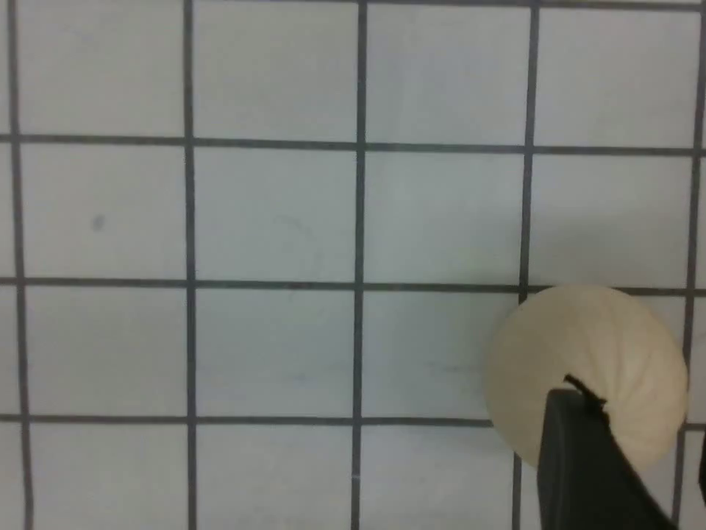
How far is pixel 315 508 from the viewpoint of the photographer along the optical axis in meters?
0.207

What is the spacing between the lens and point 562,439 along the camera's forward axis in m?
0.096

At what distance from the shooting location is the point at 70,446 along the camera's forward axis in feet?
0.682

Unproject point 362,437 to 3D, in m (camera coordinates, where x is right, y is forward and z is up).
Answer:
(0.003, 0.205, -0.053)

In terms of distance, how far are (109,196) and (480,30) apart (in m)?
0.121

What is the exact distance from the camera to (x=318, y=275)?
0.664ft

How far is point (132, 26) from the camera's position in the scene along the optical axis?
7.85 inches

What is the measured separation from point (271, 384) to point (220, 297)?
31 millimetres

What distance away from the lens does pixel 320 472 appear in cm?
20.6

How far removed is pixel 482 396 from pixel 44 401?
133mm

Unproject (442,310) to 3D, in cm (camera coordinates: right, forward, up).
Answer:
(2.7, 20.2, -1.4)

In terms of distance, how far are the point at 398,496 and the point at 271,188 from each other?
4.04 inches

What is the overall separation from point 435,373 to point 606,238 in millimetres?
66

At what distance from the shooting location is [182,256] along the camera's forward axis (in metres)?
0.203

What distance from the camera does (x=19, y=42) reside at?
0.200 metres

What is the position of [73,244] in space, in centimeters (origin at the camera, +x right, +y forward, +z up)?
(-8.3, 20.4, 0.6)

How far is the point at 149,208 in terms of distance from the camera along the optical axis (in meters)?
0.202

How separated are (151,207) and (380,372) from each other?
0.085 m
